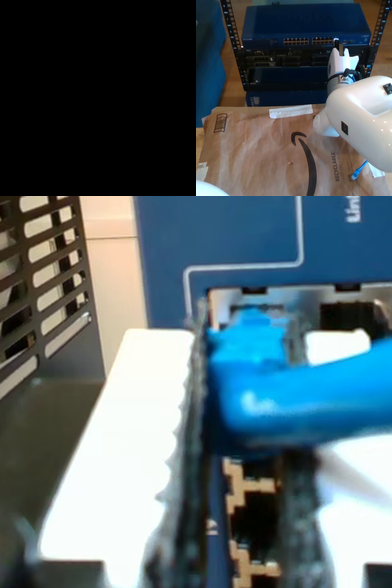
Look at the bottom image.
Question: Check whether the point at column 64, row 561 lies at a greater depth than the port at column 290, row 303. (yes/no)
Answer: no

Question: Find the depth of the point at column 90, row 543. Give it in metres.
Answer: roughly 0.068 m

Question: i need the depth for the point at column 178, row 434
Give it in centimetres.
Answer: roughly 8.2 cm

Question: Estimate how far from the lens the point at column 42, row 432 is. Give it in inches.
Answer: roughly 3.3 in

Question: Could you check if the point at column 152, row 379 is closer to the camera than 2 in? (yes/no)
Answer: no

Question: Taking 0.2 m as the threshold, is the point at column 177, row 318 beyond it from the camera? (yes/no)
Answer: no

